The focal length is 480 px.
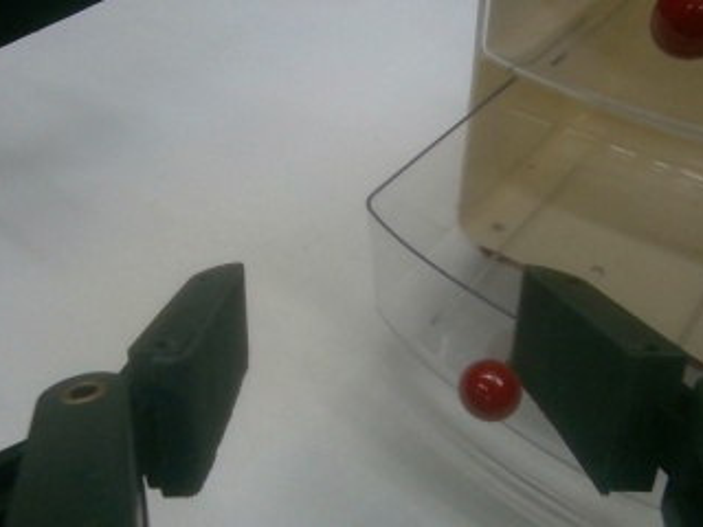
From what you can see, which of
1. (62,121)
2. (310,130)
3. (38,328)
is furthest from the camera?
(62,121)

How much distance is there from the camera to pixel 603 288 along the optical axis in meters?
0.202

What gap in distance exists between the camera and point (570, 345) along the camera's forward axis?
8.1cm

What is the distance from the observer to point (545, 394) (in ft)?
0.290

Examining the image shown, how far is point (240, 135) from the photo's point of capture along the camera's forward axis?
0.325m

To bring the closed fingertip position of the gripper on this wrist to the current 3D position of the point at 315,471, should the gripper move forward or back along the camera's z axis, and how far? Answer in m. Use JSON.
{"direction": "forward", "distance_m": 0.066}

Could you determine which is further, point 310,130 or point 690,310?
point 310,130

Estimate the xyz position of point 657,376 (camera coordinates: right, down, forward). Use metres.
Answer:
(0.043, 0.016, 0.068)

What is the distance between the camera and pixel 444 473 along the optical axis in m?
0.176

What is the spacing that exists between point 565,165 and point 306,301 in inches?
5.93

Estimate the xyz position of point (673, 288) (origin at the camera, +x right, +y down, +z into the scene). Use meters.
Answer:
(0.132, 0.010, 0.199)

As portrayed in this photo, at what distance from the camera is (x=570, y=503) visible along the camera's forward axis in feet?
0.548

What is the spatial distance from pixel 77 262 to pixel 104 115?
154mm

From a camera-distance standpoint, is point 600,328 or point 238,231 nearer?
point 600,328

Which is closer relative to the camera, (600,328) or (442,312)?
(600,328)

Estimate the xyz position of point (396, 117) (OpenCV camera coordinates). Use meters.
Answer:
(0.030, -0.099, 0.323)

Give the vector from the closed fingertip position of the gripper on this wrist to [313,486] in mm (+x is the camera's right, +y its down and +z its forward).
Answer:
(-20, 76, 63)

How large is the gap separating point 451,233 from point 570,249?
0.058 metres

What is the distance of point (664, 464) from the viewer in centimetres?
6.9

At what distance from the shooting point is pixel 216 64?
0.393 m

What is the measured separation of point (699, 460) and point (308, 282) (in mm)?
190

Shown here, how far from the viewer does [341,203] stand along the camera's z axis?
0.273 m

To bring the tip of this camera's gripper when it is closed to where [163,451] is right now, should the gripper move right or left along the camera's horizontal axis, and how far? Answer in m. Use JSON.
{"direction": "left", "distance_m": 0.033}

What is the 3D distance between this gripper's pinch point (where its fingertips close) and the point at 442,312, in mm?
115

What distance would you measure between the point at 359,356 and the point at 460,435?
0.052 meters

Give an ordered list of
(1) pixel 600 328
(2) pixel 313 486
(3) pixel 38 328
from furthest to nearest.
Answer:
(3) pixel 38 328 > (2) pixel 313 486 > (1) pixel 600 328

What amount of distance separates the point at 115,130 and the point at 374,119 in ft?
0.618
